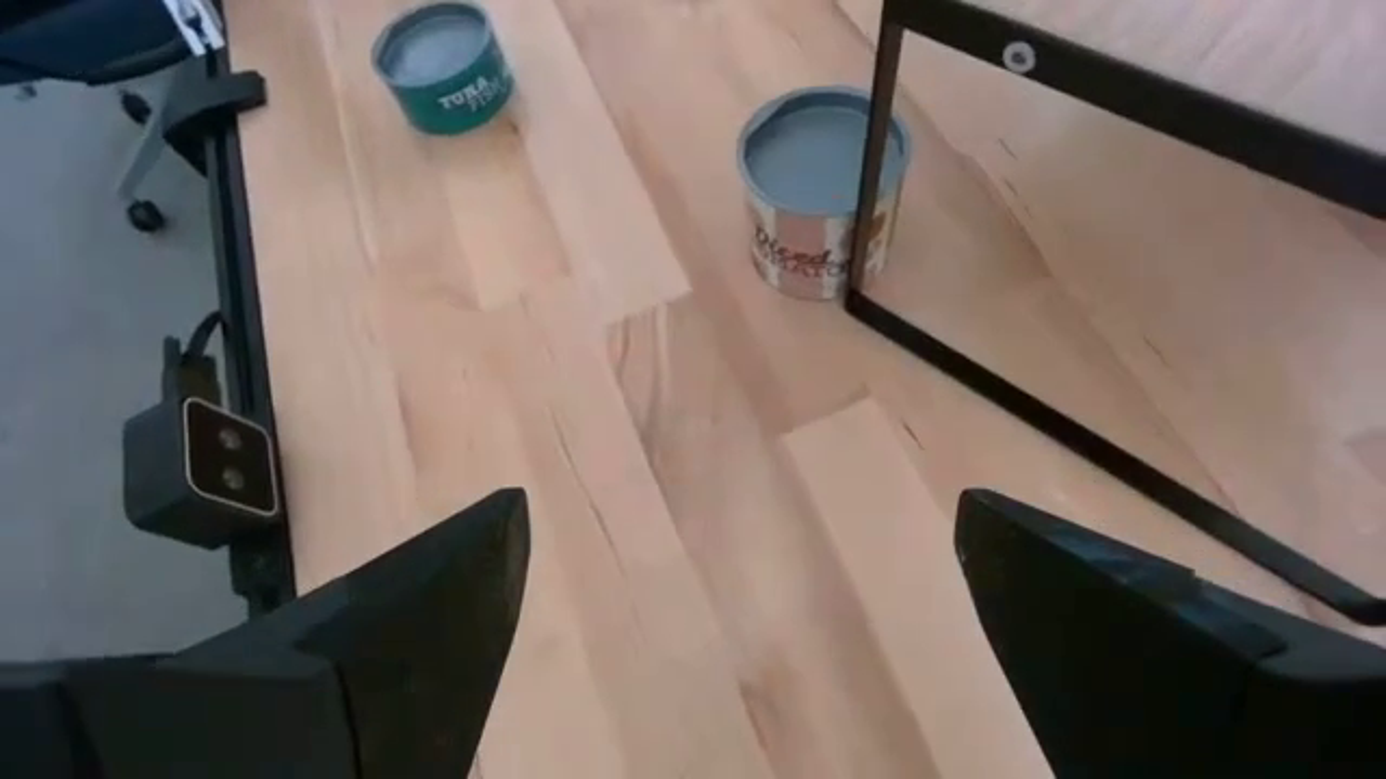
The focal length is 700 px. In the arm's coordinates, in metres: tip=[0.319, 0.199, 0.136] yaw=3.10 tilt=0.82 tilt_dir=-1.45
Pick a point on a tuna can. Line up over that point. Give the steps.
Tuna can: pixel (445, 68)
Spot straight below the gripper: (790, 630)
Gap right in the image ≈ -0.156 m
Gap up in the image ≈ 0.269 m
Image right, in the arm's axes = (cos(yaw), sin(yaw)) = (cos(3.10), sin(3.10)) = (-0.999, 0.042)
Image up, in the arm's axes = (-sin(yaw), cos(yaw)) = (-0.042, -0.999)
Move = gap right * image right + gap up * image up = -0.156 * (-0.999, 0.042) + 0.269 * (-0.042, -0.999) = (0.145, -0.275) m
New position = tip + move = (0.319, 0.199) + (0.145, -0.275) = (0.464, -0.076) m
Length of the move = sqrt(0.145^2 + (-0.275)^2) = 0.311 m
Already lined up (within 0.02 m)? 0.311 >= 0.02, so no
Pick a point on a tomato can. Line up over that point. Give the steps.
Tomato can: pixel (821, 191)
Spot straight below the gripper: (790, 630)
Gap right in the image ≈ 0.022 m
Gap up in the image ≈ 0.147 m
Image right, in the arm's axes = (cos(yaw), sin(yaw)) = (cos(3.10), sin(3.10)) = (-0.999, 0.042)
Image up, in the arm's axes = (-sin(yaw), cos(yaw)) = (-0.042, -0.999)
Move = gap right * image right + gap up * image up = 0.022 * (-0.999, 0.042) + 0.147 * (-0.042, -0.999) = (-0.028, -0.146) m
New position = tip + move = (0.319, 0.199) + (-0.028, -0.146) = (0.291, 0.053) m
Length of the move = sqrt((-0.028)^2 + (-0.146)^2) = 0.149 m
Already lined up (within 0.02 m)? 0.149 >= 0.02, so no
